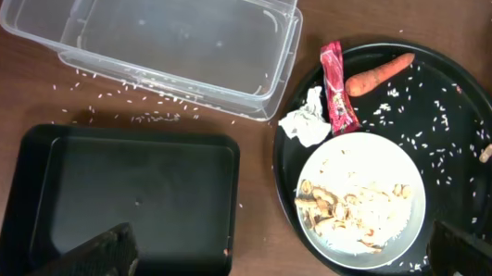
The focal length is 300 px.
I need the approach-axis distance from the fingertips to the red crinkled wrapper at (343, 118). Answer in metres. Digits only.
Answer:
0.331
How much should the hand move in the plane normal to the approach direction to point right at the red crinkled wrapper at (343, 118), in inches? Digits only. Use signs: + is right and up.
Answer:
(+3.3, -4.0)
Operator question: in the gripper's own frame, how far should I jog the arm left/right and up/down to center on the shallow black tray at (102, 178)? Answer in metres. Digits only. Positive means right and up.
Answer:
(-0.248, -0.163)
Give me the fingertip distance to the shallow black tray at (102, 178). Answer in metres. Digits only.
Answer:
0.397
